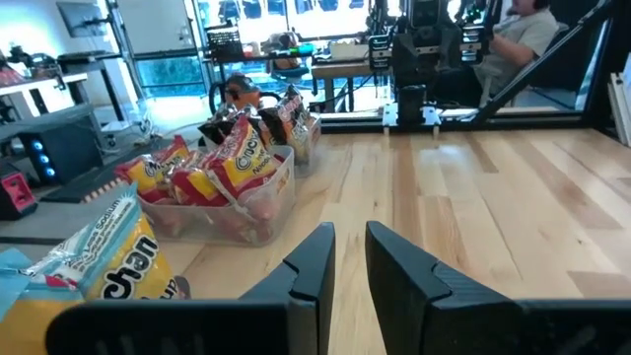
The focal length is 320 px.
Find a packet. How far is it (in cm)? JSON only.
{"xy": [143, 171], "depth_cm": 39.9}
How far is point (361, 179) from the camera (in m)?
0.534
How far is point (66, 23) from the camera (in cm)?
369.7
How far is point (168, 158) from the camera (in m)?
0.460
